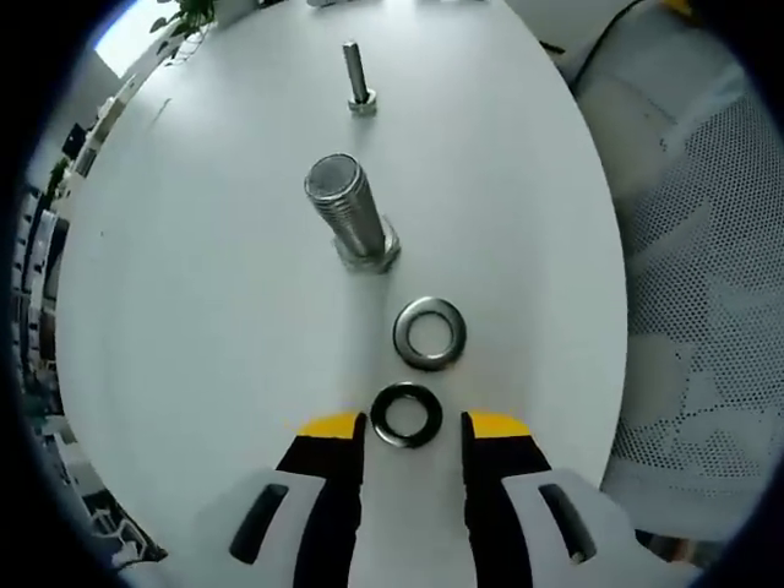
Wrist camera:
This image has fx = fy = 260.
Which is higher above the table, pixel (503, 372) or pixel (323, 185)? It's pixel (323, 185).
